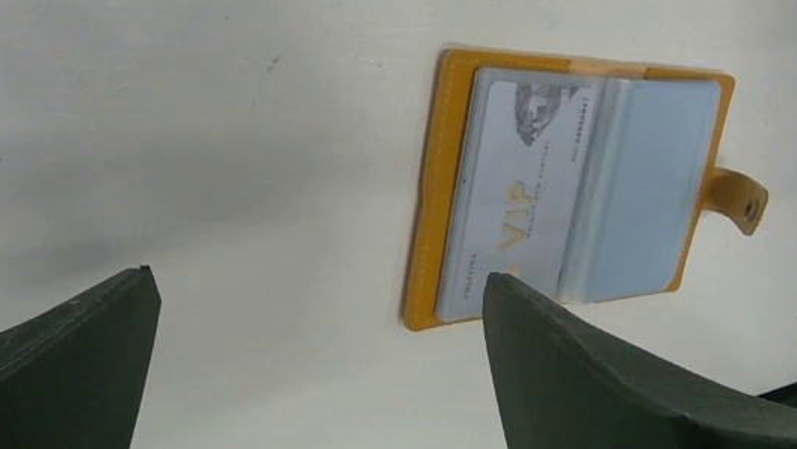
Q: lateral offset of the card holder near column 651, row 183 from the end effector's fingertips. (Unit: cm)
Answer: right: 13.4 cm
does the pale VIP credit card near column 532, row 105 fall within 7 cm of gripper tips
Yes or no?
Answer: no
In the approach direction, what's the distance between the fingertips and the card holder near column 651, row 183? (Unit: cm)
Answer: approx. 10.2 cm
